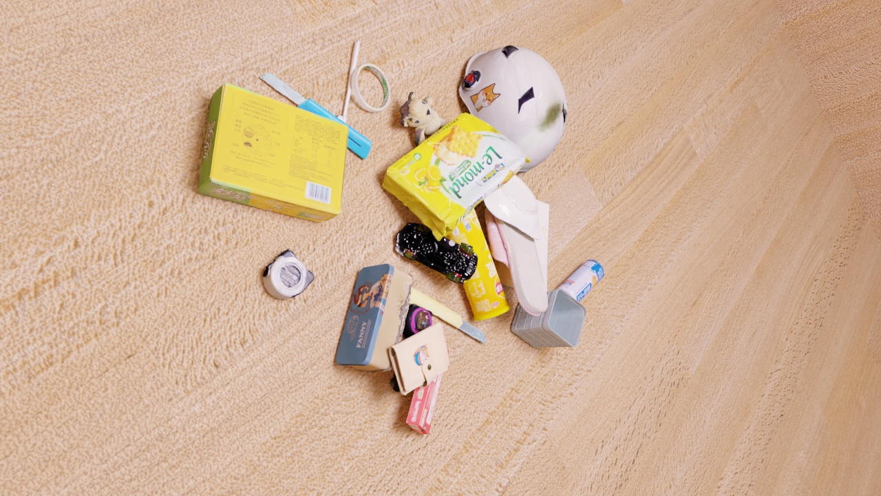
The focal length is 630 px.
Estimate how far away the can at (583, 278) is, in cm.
136.4
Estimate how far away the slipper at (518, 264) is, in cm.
121.7
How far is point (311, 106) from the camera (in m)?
1.049
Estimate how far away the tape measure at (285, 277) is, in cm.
96.6
